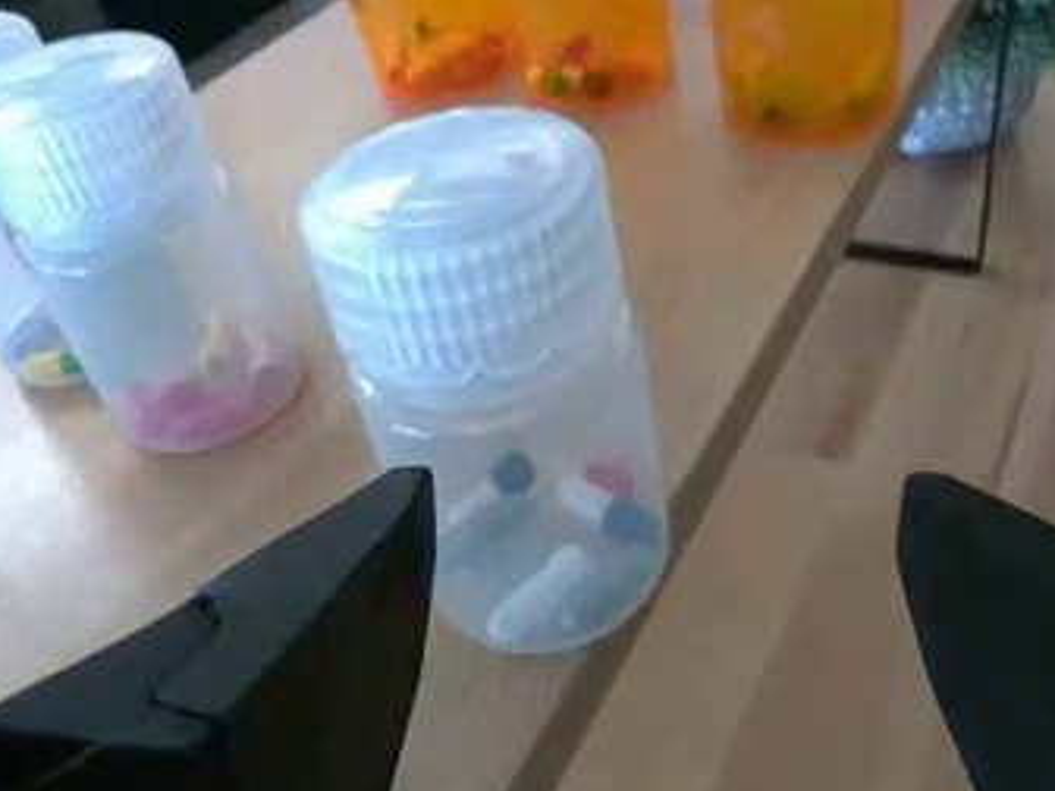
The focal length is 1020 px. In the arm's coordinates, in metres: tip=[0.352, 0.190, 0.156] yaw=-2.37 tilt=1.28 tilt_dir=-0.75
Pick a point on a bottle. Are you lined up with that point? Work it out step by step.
Bottle: pixel (80, 120)
Spot straight below the gripper: below the picture
Gap right in the picture ≈ -0.076 m
Gap up in the picture ≈ 0.055 m
Picture right, in the arm's axes = (cos(yaw), sin(yaw)) = (cos(-2.37), sin(-2.37)) = (-0.717, -0.697)
Picture up, in the arm's axes = (-sin(yaw), cos(yaw)) = (0.697, -0.717)
Move = gap right × picture right + gap up × picture up = -0.076 × (-0.717, -0.697) + 0.055 × (0.697, -0.717) = (0.093, 0.014) m
Target = tip + move = (0.352, 0.190) + (0.093, 0.014) = (0.445, 0.204) m
Length of the move = √(0.093² + 0.014²) = 0.094 m
Lined up (within 0.02 m)? 0.094 ≥ 0.02, so no
